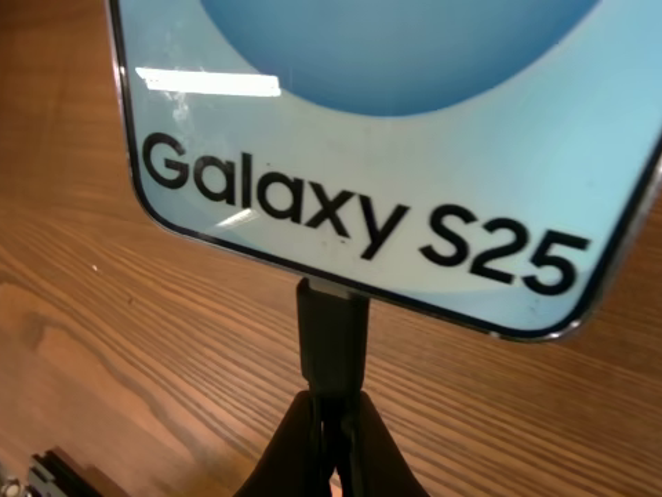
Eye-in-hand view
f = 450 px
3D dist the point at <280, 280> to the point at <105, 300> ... 0.22 metres
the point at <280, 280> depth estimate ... 0.35 metres
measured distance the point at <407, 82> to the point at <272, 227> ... 0.03 metres
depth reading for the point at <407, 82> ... 0.05 metres
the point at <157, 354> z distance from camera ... 0.40 metres
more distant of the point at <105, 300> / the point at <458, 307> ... the point at <105, 300>
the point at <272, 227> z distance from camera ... 0.07 metres
